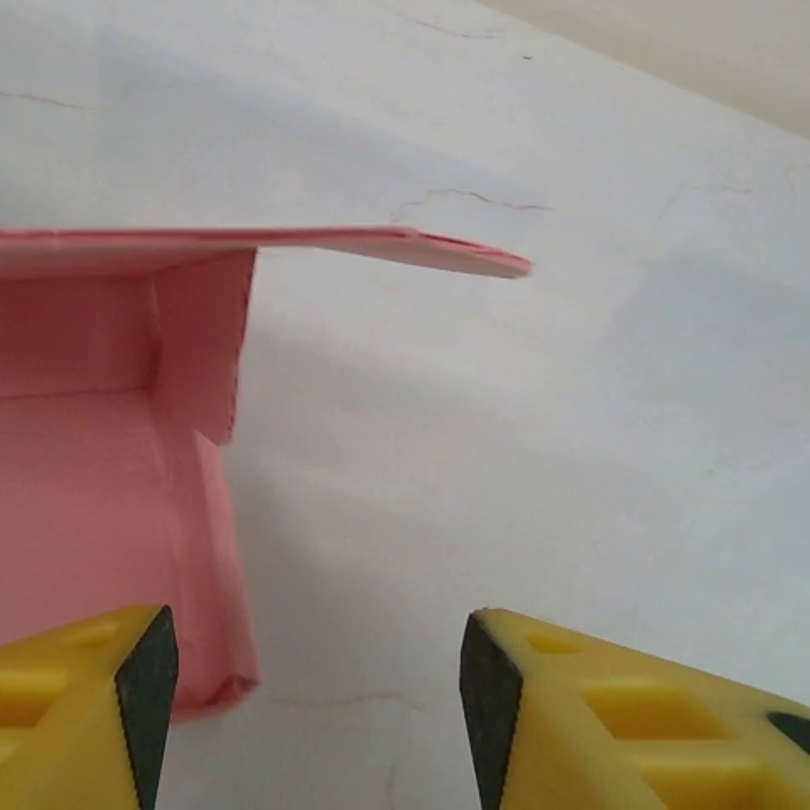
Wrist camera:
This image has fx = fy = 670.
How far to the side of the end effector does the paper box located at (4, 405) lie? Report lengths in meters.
0.095m to the left
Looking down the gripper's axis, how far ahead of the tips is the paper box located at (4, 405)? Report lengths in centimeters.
10.8cm
